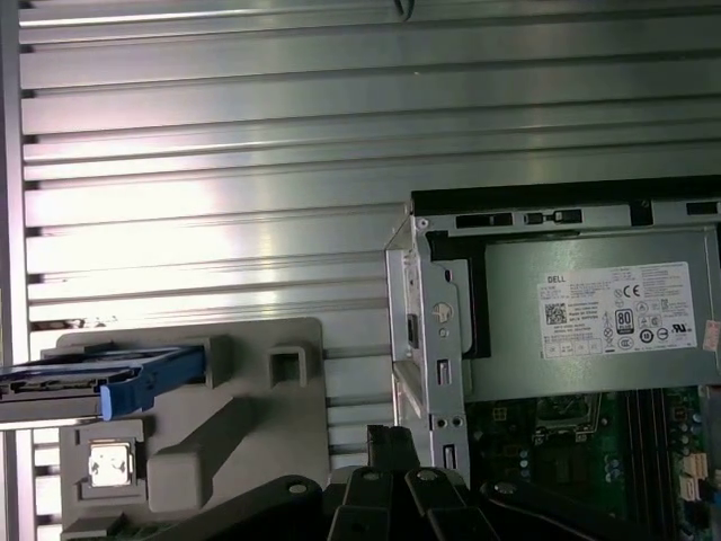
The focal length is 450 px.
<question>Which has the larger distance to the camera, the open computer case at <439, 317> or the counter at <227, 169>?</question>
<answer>The counter.</answer>
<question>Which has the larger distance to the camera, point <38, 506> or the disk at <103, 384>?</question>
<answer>Point <38, 506>.</answer>
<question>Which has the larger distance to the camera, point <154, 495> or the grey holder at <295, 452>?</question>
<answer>The grey holder at <295, 452>.</answer>
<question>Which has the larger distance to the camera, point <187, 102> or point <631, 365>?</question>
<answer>Point <187, 102>.</answer>
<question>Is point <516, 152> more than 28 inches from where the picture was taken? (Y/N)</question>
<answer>N.</answer>
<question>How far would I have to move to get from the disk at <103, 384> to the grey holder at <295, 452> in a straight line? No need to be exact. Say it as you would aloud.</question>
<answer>Seven inches.</answer>
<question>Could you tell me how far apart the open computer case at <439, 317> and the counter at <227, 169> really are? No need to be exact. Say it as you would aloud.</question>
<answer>Ten inches.</answer>
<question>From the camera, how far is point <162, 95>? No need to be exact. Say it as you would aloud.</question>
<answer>Fifteen inches.</answer>
